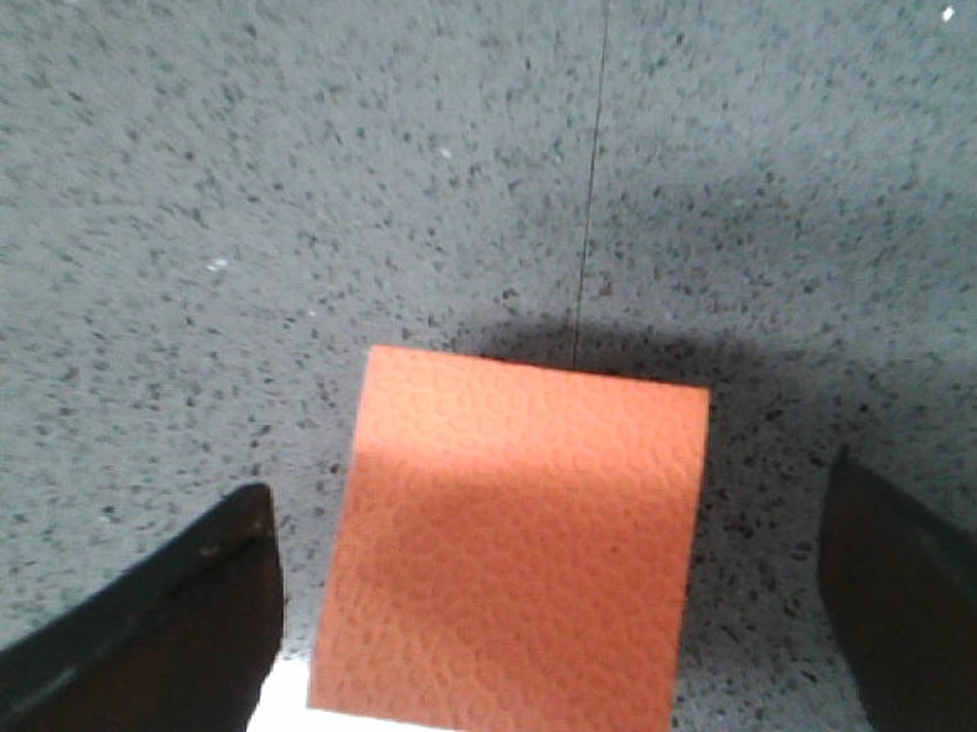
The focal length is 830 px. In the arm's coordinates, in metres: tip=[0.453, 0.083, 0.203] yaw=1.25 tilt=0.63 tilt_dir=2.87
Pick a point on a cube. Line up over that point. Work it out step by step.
Cube: pixel (515, 538)
Spot straight below the gripper: (561, 536)
Offset right in the image ≈ -0.007 m
Offset up in the image ≈ 0.000 m
Image right, in the arm's axes = (cos(yaw), sin(yaw)) = (cos(1.25), sin(1.25)) = (0.315, 0.949)
Image up, in the arm's axes = (-sin(yaw), cos(yaw)) = (-0.949, 0.315)
Move = offset right · image right + offset up · image up = -0.007 · (0.315, 0.949) + 0.000 · (-0.949, 0.315) = (-0.002, -0.007) m
Target = tip + move = (0.453, 0.083) + (-0.002, -0.007) = (0.451, 0.076) m
Length of the move = √((-0.002)² + (-0.007)²) = 0.007 m
Lined up before the move (within 0.02 m)? 0.007 < 0.02, so yes
